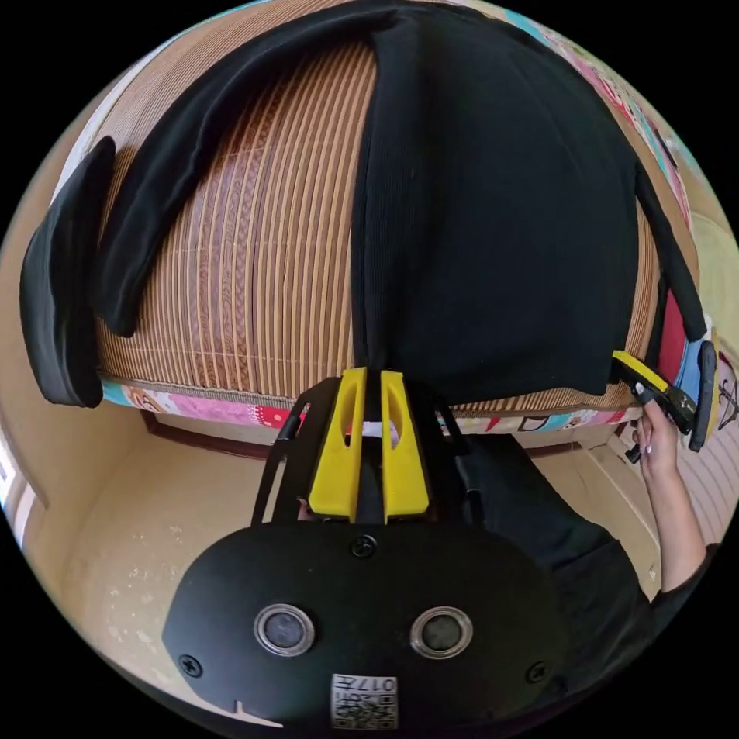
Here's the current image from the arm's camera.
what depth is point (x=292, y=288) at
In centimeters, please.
17.3 cm
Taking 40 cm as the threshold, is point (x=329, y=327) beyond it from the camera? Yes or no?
No
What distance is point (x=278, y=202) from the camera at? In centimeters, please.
14.2 cm
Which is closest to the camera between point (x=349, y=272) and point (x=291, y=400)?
Point (x=349, y=272)
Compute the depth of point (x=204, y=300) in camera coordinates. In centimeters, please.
16.8 cm
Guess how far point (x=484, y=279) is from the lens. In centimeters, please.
16.3 cm
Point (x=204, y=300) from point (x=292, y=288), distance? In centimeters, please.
9.2 cm
